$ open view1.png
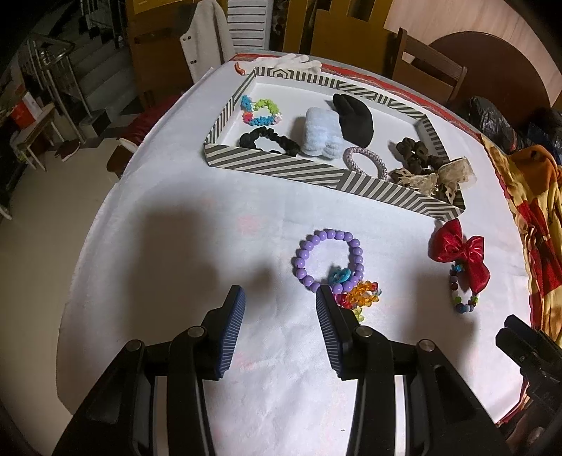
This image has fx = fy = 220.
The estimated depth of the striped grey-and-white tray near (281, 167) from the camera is 21.5cm.
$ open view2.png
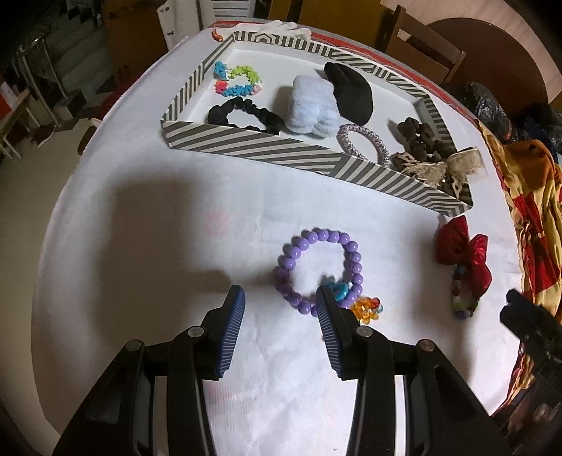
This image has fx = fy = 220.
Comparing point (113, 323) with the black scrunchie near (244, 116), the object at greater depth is the black scrunchie near (244, 116).
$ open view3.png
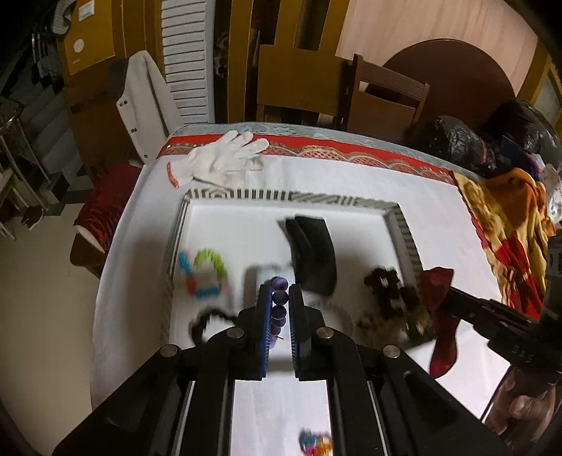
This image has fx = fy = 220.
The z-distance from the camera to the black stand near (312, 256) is 25.8cm.
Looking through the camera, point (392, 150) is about 48.1cm away.
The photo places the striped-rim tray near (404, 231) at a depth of 30.1cm.
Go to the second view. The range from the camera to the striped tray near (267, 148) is 15.8cm.
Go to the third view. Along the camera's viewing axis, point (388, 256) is 30.5cm out.
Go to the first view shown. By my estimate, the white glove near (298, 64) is 37.5cm from the camera.
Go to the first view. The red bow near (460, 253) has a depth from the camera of 20.2cm.
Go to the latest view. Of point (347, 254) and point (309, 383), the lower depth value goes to point (309, 383).
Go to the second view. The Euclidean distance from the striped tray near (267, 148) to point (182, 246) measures 9.8cm.
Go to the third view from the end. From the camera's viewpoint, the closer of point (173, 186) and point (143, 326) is point (143, 326).
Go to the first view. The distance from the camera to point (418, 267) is 20.7cm.
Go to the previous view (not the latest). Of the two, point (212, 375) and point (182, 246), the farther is point (182, 246).
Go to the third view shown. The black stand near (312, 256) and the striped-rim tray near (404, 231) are 16.4cm apart.
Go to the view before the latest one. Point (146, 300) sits 12.9cm from the camera.
